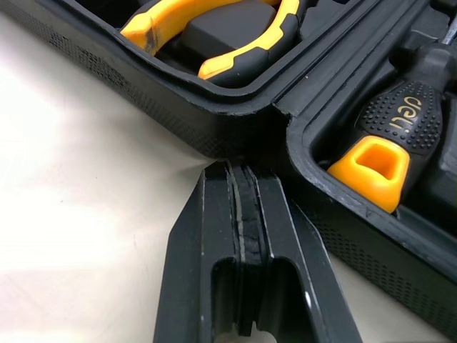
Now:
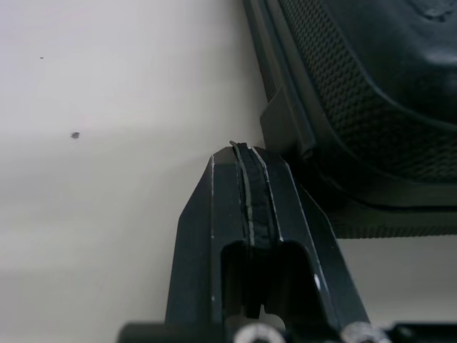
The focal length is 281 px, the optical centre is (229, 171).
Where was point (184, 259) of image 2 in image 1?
on the gripper
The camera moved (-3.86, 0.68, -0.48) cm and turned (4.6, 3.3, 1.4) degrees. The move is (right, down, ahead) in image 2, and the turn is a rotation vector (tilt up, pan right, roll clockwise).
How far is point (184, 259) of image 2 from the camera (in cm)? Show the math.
Match in image 1: it moves with the camera, so can't triangulate
Estimated depth ≈ 5.4 cm
